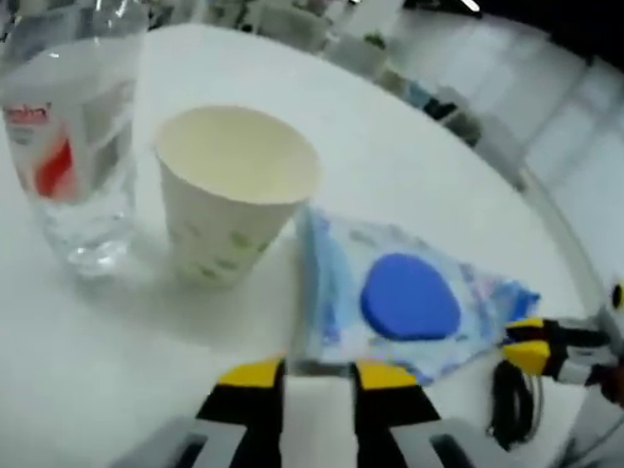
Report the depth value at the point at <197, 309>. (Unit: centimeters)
12.8
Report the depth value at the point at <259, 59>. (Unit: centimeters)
49.5
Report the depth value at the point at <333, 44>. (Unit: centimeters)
203.7
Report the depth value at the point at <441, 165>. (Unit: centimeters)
52.8
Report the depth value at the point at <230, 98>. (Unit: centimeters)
30.0
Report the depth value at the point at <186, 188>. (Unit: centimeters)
7.7
